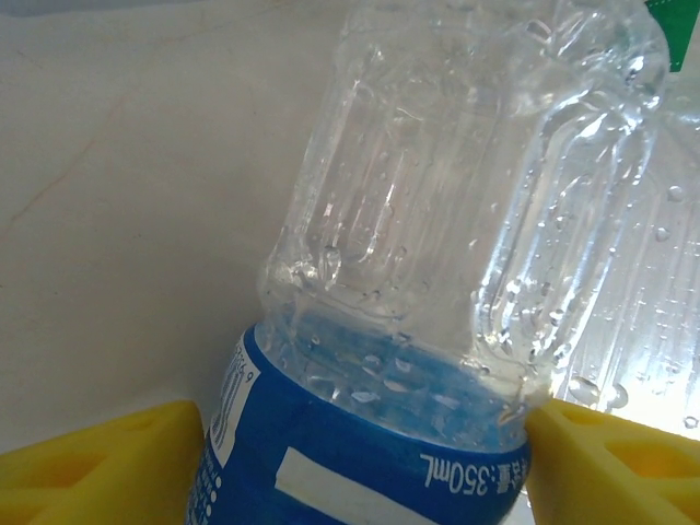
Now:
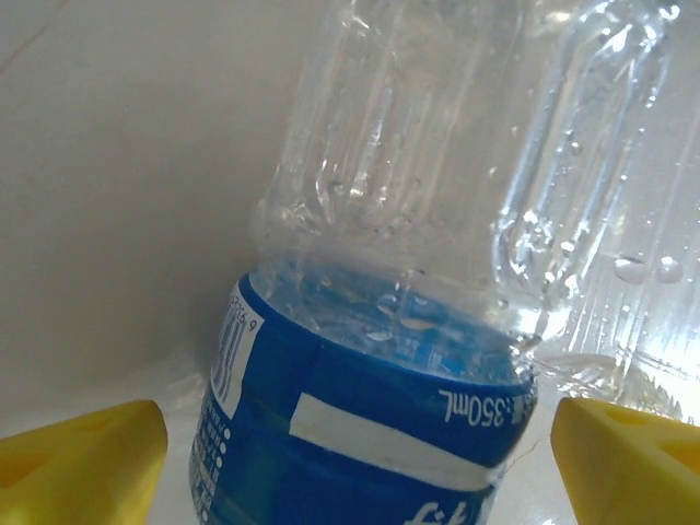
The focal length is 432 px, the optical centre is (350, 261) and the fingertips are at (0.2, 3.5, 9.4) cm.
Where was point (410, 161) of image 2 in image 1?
[399, 229]
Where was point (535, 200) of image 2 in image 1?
[517, 272]
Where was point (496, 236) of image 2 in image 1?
[476, 306]
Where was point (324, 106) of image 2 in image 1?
[328, 170]
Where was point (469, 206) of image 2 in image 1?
[451, 275]
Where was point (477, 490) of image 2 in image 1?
out of view
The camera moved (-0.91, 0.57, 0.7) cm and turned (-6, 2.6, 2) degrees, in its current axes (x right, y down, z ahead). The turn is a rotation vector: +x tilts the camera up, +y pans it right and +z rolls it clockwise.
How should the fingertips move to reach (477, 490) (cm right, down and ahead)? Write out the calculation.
In image 1: out of view, so can't triangulate
Estimated depth: about 7.5 cm
Right of the camera = (x - centre x) * depth / focal length = (477 - 350) * 7.5 / 432 = 2.2 cm
Down from the camera = (y - centre y) * depth / focal length = (490 - 261) * 7.5 / 432 = 4.0 cm
Offset = (right, down, depth) - fingertips = (2.2, 4.0, 7.5) - (0.2, 3.5, 9.4) = (2.0, 0.5, -1.9) cm
If I closed now, would that point be between the fingertips? maybe
